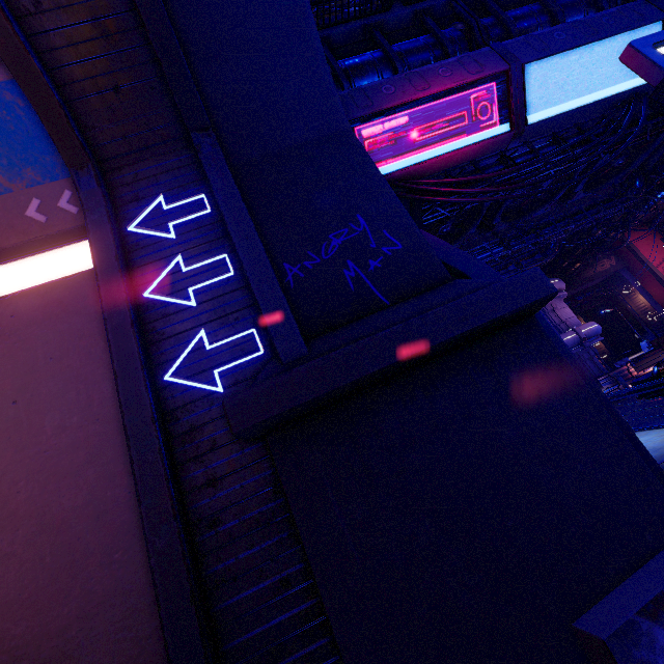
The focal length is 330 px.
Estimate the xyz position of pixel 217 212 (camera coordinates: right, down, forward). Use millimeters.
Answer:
(-1999, -2089, 5789)

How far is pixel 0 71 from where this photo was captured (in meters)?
5.33

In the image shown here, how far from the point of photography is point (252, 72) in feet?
20.5

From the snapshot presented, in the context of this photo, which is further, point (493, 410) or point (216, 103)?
point (216, 103)

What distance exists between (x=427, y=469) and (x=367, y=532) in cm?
95

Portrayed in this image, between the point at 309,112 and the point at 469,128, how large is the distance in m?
4.54

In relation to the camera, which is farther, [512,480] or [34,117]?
[34,117]

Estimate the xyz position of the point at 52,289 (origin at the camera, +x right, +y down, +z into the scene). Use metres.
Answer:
(-4.86, -0.73, 5.77)

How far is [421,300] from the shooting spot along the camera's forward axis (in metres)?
4.91

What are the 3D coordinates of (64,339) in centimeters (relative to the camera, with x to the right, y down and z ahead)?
(-440, 13, 547)

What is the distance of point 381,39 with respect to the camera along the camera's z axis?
8.65m

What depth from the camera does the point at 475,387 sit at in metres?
4.14

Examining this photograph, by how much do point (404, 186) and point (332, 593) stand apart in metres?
8.24

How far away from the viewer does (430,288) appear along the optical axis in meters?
5.20

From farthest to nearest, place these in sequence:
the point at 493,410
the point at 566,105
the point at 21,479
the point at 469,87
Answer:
the point at 566,105 > the point at 469,87 > the point at 21,479 > the point at 493,410

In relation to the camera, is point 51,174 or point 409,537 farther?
point 51,174

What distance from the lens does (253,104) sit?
248 inches

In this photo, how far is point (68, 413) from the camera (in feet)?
16.4

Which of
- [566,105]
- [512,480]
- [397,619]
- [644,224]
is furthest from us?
[644,224]

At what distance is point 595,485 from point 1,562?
7.28m

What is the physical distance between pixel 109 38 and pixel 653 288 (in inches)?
1997

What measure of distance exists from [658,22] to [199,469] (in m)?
15.3

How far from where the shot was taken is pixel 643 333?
39.9m
